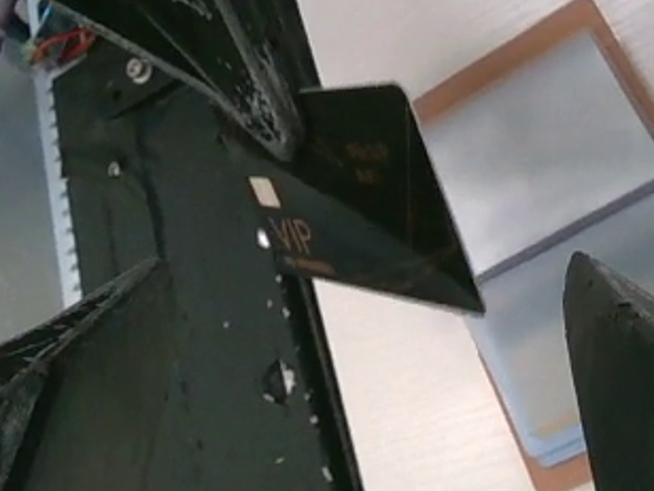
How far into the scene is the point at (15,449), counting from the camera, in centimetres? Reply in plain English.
Seen from the camera, the point at (15,449) lies at a depth of 8.9 cm.
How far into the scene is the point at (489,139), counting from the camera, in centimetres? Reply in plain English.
Seen from the camera, the point at (489,139) lies at a depth of 30.8 cm.
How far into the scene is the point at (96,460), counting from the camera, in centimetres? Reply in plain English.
Seen from the camera, the point at (96,460) lies at a depth of 11.3 cm.
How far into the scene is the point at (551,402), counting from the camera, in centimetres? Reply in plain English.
Seen from the camera, the point at (551,402) lies at a depth of 29.9 cm.
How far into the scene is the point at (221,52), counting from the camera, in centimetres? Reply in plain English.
Seen from the camera, the point at (221,52) lies at a depth of 18.9 cm.
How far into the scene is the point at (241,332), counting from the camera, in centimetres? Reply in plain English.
Seen from the camera, the point at (241,332) lies at a depth of 38.6 cm.
